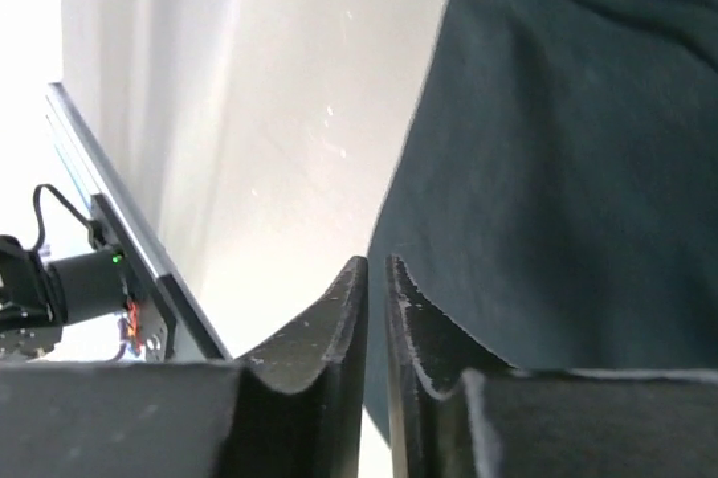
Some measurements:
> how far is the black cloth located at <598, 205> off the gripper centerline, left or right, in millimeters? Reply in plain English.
The left/right gap between the gripper fingers and the black cloth located at <598, 205> measures 68mm to the right.
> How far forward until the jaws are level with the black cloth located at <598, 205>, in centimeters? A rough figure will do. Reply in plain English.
Counting only the direction the gripper points, the black cloth located at <598, 205> is ahead of the jaw tips by 2cm.
